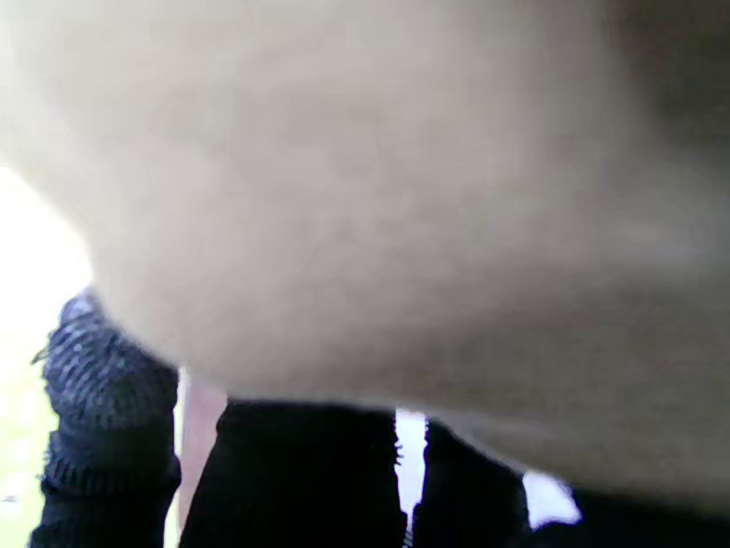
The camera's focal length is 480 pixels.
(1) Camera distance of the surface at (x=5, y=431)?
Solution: About 186 millimetres
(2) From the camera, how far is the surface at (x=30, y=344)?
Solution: About 200 millimetres
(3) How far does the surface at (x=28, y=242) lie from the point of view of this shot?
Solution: About 212 millimetres
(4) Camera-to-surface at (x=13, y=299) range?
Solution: About 202 millimetres
